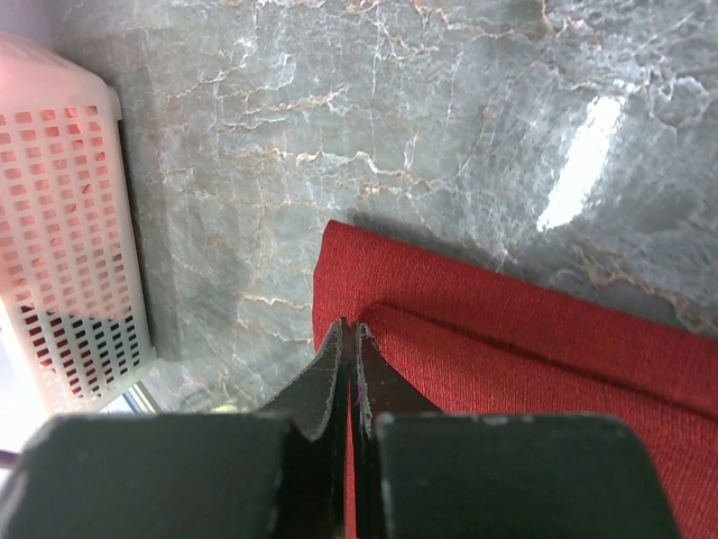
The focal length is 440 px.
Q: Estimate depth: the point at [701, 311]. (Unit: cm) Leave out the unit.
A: 10.5
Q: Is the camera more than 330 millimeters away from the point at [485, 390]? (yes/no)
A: No.
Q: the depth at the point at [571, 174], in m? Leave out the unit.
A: 0.116
